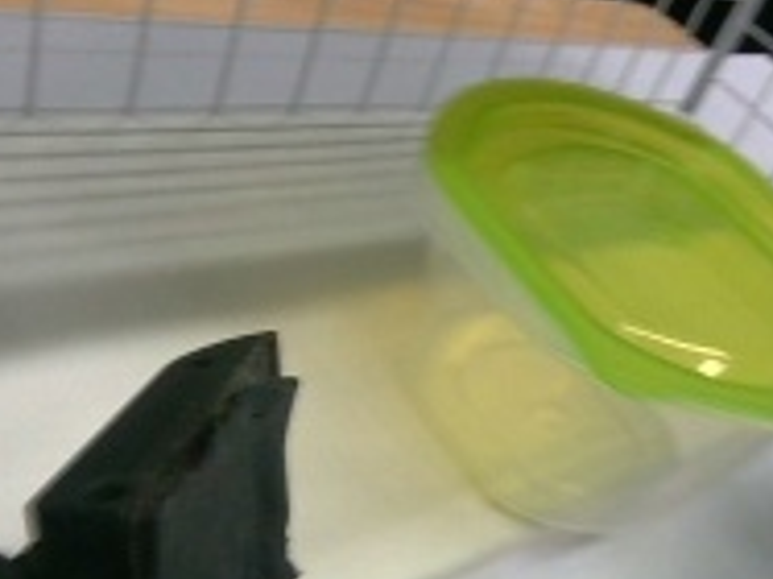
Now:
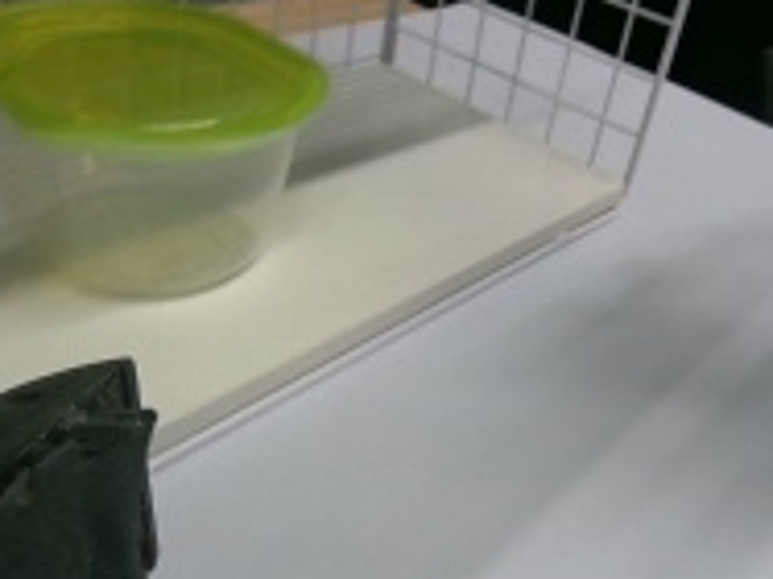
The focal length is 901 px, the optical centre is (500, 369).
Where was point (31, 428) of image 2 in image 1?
on the gripper
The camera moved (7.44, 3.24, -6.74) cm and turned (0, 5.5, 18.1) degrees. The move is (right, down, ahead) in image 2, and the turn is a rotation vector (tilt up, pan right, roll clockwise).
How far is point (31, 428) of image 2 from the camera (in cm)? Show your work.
Match in image 1: it moves with the camera, so can't triangulate
Depth by eye ≈ 7.2 cm
